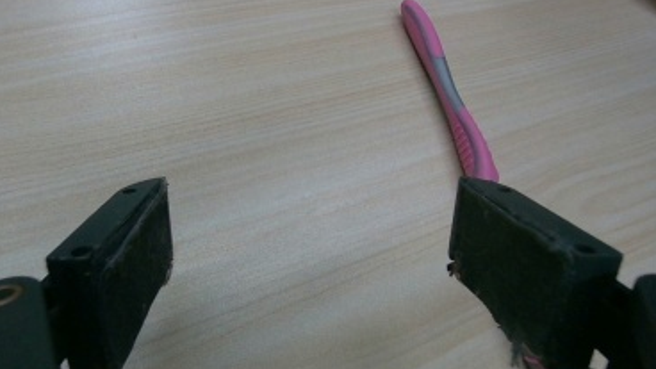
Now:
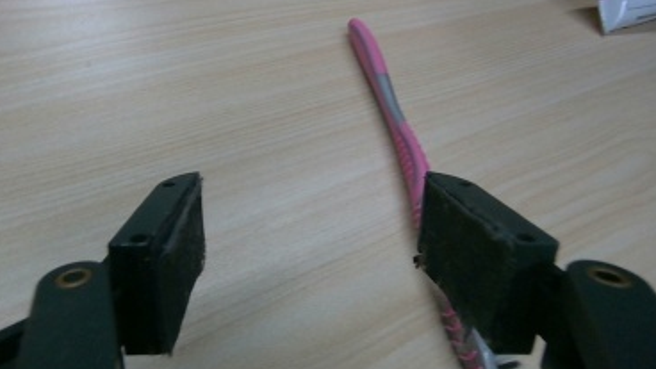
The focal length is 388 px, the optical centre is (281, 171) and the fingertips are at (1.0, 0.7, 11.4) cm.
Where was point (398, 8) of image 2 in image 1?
out of view
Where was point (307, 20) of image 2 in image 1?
[357, 0]
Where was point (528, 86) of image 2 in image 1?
[593, 77]
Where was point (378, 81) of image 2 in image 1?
[435, 64]
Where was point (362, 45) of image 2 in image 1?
[417, 27]
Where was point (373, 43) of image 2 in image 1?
[429, 25]
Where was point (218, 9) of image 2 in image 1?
out of view
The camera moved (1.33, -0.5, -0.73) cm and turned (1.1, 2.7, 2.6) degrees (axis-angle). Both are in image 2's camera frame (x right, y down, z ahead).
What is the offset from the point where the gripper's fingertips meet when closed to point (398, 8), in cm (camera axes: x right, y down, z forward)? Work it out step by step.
In image 1: out of view, so can't triangulate
Estimated depth ~ 25.4 cm
Right of the camera = (x - centre x) * depth / focal length = (398 - 281) * 25.4 / 388 = 7.7 cm
Down from the camera = (y - centre y) * depth / focal length = (8 - 171) * 25.4 / 388 = -10.7 cm
From the fingertips = (right, down, depth) - fingertips = (7.7, -10.7, 25.4) - (1.0, 0.7, 11.4) = (6.7, -11.4, 14.0) cm
Between the fingers? no
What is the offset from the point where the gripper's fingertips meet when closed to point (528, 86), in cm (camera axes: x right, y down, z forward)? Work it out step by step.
In image 1: (593, 77)
Lens distortion: small
With the camera's turn undone = (593, 77) rotated by (-1.1, -2.7, -2.6) degrees = (558, 75)
Shift in x = 558 - 528 = 30 px
Pixels from centre = 558 - 281 = 277 px
Depth = (focal length * move right - pixels from centre * move ahead) / shift = (388 * 1.33 - 277 * (-0.73)) / 30 = (516.04 - (-202.21)) / 30 = 718.25 / 30 = 23.9 cm
Right of the camera = (x - centre x) * depth / focal length = (528 - 281) * 23.9 / 388 = 15.2 cm
Down from the camera = (y - centre y) * depth / focal length = (86 - 171) * 23.9 / 388 = -5.2 cm
From the fingertips = (right, down, depth) - fingertips = (15.2, -5.2, 23.9) - (1.0, 0.7, 11.4) = (14.2, -5.9, 12.5) cm
Between the fingers? no
